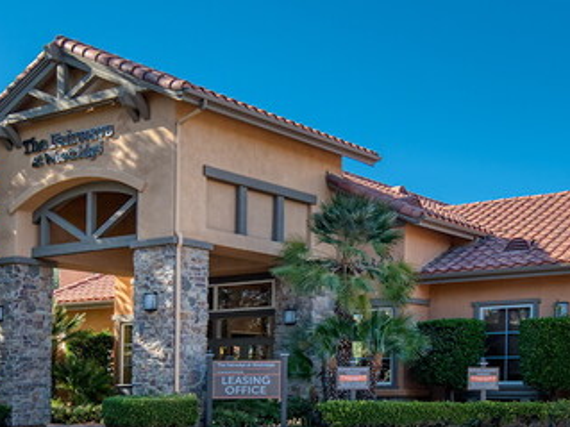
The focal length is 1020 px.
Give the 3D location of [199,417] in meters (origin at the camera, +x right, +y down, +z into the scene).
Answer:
(-1.51, 3.61, 18.43)

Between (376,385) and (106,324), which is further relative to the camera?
(106,324)

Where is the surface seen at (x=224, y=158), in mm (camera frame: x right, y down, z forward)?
(-1167, -1073, 19925)

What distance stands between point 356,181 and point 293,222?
4196 millimetres

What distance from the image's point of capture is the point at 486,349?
22012mm

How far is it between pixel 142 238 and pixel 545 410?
26.7ft

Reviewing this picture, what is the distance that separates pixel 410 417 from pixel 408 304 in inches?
202

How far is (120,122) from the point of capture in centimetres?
1991

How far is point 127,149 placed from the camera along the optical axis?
64.7ft

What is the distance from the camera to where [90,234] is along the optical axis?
20.8 meters

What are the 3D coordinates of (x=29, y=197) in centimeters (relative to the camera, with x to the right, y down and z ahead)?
(-523, -34, 2145)

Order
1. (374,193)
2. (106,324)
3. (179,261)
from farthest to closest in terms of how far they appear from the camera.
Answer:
(106,324), (374,193), (179,261)

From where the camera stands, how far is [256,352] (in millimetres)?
23170

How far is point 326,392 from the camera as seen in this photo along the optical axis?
19912 mm

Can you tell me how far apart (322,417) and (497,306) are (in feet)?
19.2

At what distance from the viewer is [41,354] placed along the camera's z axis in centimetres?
2204

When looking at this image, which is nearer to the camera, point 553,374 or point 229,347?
point 553,374

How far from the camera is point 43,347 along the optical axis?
72.4ft

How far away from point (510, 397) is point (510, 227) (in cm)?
474

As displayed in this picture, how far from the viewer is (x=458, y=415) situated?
60.3 ft

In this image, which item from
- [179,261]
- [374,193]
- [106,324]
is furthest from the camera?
[106,324]

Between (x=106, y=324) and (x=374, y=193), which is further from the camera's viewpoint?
(x=106, y=324)

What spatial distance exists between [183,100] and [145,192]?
1.99 meters
